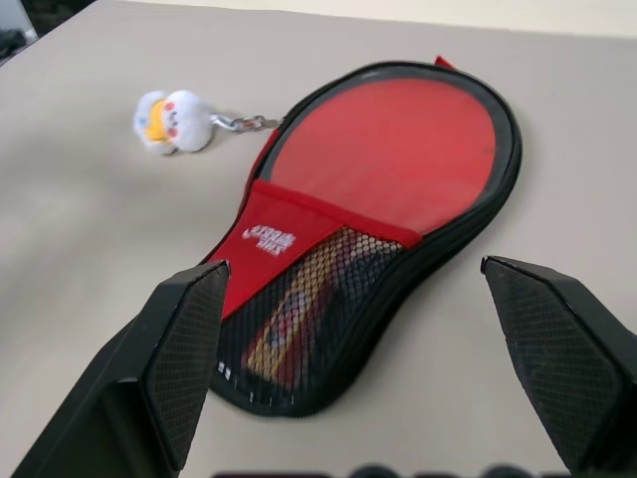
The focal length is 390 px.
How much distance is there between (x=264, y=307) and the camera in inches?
8.51

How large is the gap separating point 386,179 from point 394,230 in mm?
55

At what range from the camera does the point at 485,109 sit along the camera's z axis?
28.3 centimetres

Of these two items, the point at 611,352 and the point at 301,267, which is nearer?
the point at 611,352

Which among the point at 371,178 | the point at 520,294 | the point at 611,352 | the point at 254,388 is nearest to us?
the point at 611,352

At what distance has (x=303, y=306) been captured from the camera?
0.211m

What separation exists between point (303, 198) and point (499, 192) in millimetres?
122

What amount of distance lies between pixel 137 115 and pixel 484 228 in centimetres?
29.0

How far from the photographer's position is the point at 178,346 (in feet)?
0.228

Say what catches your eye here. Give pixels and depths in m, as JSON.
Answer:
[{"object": "small white plush charm", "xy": [174, 121], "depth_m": 0.316}]

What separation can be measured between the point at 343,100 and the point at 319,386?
228 mm

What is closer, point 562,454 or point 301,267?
point 562,454

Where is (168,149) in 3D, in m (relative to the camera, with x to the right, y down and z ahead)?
(-0.128, -0.079, 0.343)

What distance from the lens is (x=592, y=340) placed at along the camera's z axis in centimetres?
6.4

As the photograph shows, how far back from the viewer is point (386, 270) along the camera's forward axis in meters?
0.209

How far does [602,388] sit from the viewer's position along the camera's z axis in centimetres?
6.2

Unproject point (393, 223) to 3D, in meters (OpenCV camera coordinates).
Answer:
(0.049, -0.010, 0.238)

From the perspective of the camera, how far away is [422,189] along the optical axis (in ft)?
0.826
